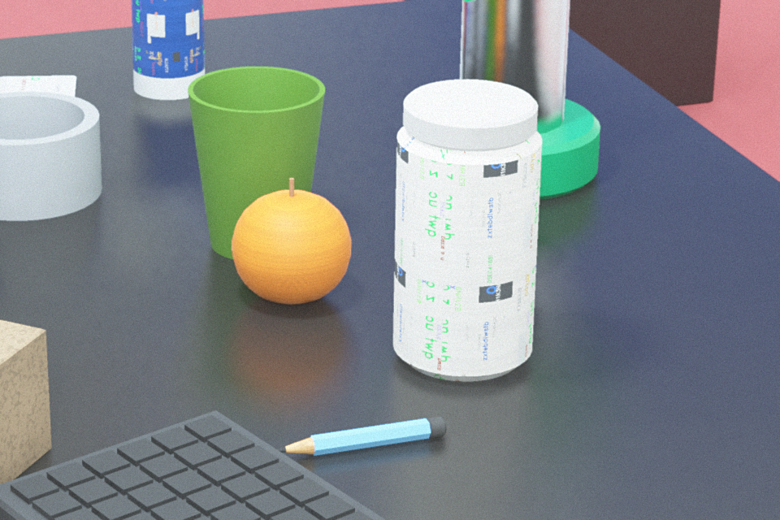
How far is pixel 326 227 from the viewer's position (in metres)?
1.220

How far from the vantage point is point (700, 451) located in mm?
1102

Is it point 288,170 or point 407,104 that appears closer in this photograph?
point 407,104

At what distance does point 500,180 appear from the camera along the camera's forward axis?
1.117 metres

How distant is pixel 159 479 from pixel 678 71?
2666 millimetres

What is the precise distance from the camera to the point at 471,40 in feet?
4.538

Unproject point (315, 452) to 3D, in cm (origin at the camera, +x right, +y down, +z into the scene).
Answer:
(-3.6, 9.2, 108.8)

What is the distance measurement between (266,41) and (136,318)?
0.476 m

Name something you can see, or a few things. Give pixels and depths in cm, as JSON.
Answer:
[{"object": "jar", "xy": [466, 229], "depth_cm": 112.5}]

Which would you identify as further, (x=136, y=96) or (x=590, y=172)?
(x=136, y=96)

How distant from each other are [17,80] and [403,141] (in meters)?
0.516

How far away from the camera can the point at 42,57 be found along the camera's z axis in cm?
162.0

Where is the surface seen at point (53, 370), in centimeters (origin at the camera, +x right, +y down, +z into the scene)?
(-17.3, 5.7, 116.9)

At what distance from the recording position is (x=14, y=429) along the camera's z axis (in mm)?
1055

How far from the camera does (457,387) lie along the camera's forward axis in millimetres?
1159

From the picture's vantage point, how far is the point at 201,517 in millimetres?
1003

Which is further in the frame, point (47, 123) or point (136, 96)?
point (136, 96)

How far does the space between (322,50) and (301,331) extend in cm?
46.8
